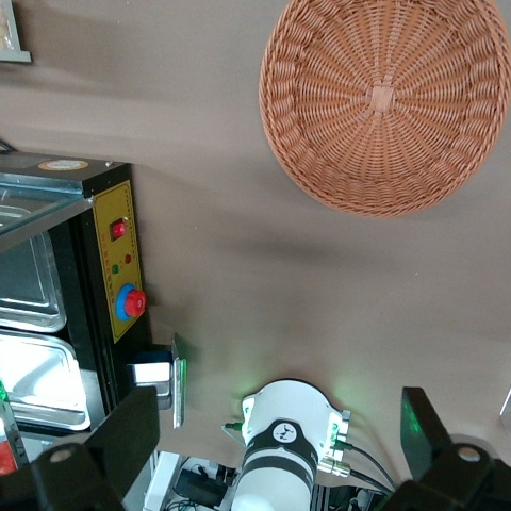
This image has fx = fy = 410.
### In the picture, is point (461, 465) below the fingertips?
Yes.

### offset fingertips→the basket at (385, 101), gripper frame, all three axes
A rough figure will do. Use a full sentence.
For the tool tip to get to the basket at (385, 101), move it 4 inches to the right, 8 inches up and 15 inches forward.

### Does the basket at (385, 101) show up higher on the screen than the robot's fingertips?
Yes.

